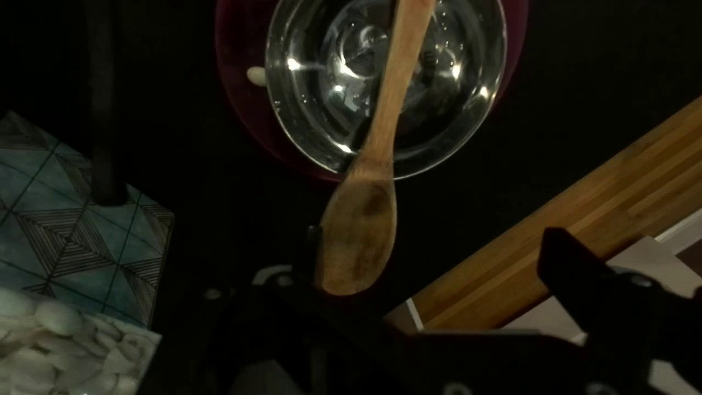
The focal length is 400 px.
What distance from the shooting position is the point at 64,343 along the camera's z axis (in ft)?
0.49

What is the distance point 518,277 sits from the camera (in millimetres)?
1640

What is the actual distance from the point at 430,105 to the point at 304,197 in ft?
0.43

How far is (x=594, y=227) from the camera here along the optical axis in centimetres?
166.1

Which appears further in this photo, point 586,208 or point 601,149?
point 586,208

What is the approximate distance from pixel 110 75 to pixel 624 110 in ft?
1.18

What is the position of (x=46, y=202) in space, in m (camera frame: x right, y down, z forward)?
(-0.161, 0.002, 0.211)

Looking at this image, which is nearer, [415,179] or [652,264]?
[415,179]

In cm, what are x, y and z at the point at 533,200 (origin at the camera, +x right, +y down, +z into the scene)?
(16.4, 0.1, 36.7)

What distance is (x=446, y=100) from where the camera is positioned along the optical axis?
216 millimetres

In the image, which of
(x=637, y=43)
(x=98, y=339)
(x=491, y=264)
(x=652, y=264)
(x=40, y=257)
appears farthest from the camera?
(x=652, y=264)

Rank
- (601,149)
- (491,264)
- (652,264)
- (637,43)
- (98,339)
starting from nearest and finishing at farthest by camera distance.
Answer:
(98,339) → (637,43) → (601,149) → (491,264) → (652,264)

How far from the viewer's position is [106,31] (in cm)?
12.1

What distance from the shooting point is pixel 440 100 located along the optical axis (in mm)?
217

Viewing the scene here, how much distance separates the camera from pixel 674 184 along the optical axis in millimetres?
1597

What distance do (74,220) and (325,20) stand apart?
0.17 meters

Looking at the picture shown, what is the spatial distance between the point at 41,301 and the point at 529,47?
30.5cm

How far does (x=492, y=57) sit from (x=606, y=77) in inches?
6.32

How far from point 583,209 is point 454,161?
1.51 m

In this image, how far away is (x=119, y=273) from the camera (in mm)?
223

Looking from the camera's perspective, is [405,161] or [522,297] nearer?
[405,161]

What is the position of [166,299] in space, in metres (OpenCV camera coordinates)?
(-0.126, 0.068, 0.272)

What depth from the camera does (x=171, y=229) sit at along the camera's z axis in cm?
29.3
